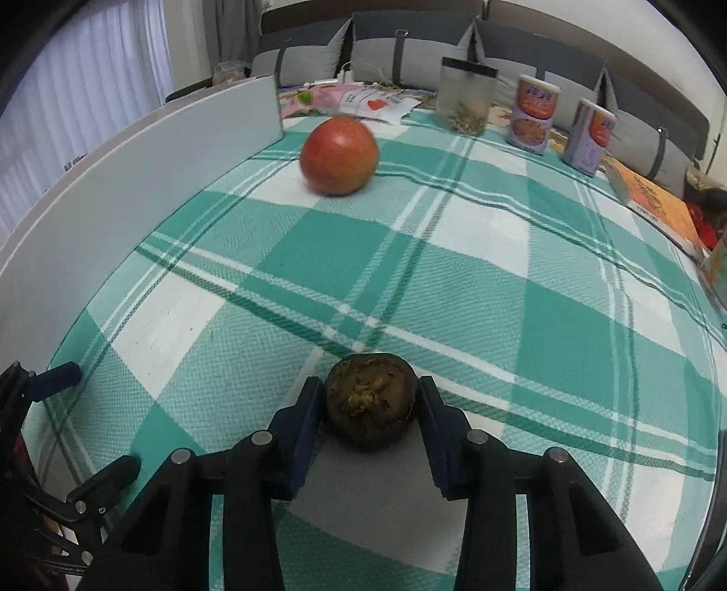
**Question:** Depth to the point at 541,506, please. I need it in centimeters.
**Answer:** About 5.1 centimeters.

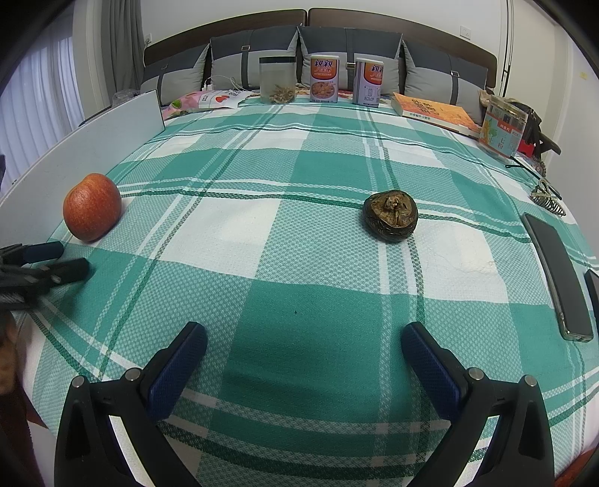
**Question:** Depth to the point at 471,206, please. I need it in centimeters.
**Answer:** About 18.1 centimeters.

